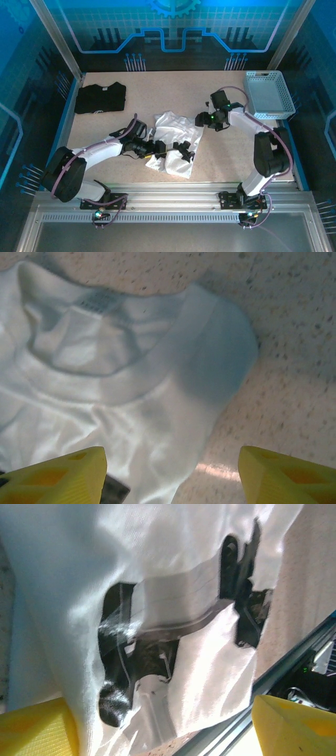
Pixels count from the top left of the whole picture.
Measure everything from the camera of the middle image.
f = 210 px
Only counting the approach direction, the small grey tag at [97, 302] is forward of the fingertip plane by 5 inches.
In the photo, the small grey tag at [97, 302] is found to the left of the gripper.
